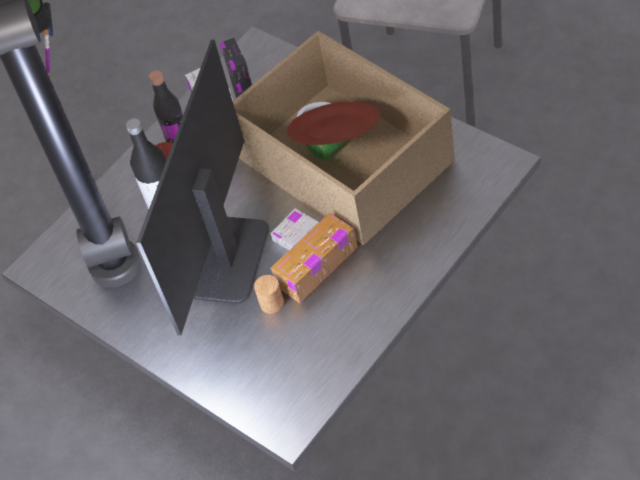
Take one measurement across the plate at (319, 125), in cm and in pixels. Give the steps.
Actual size ≈ 20.7 cm
Edge pixels: (287, 132), (380, 114)
Size in the image = √((380 − 287)² + (132 − 114)²) = 95 px
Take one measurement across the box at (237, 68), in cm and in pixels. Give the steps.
Actual size ≈ 12.3 cm
Edge pixels: (229, 39), (244, 91)
Size in the image = √((244 − 229)² + (91 − 39)²) = 54 px
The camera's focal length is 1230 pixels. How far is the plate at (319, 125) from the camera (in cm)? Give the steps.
Distance = focal length × actual size / size in the image = 1230 × 20.7 / 95 = 268.0 cm
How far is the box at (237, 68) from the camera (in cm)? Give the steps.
Distance = focal length × actual size / size in the image = 1230 × 12.3 / 54 = 280.2 cm
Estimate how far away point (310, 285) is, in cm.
258.5
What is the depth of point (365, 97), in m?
2.850
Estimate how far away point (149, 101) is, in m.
4.243
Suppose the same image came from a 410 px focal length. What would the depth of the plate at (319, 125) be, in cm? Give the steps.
Distance = focal length × actual size / size in the image = 410 × 20.7 / 95 = 89.3 cm
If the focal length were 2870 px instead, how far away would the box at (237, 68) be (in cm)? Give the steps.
Distance = focal length × actual size / size in the image = 2870 × 12.3 / 54 = 653.7 cm
